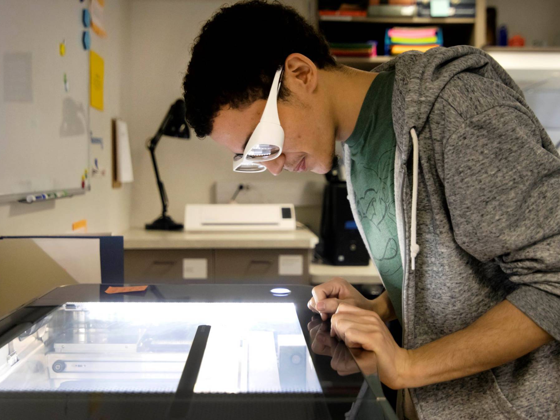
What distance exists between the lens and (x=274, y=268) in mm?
2110

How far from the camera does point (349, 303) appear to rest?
2.71 feet

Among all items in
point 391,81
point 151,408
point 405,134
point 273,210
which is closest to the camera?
point 151,408

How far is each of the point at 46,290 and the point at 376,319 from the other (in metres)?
0.81

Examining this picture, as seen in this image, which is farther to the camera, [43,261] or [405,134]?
[43,261]

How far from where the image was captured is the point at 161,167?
2.79m

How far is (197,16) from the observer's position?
107 inches

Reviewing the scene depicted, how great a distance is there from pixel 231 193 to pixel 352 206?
6.00ft

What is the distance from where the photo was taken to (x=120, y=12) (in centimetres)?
249

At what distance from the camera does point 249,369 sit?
20.2 inches

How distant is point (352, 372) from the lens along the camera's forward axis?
489 mm

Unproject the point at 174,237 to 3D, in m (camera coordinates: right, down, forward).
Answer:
(-0.47, 0.12, 2.14)

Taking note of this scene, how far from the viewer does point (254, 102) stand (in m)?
0.81

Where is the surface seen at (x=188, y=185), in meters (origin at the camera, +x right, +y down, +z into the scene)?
(-0.54, -0.14, 2.81)

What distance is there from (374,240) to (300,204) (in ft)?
6.26

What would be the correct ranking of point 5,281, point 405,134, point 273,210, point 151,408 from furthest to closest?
1. point 273,210
2. point 5,281
3. point 405,134
4. point 151,408

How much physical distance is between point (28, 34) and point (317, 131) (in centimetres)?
93

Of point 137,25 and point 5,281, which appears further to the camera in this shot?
point 137,25

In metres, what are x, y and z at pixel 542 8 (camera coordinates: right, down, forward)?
(1.55, -1.19, 2.79)

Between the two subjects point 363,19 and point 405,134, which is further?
point 363,19

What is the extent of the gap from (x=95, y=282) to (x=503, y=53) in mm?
2302

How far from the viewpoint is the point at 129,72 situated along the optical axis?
2.71 meters

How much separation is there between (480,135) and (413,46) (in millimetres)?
2046
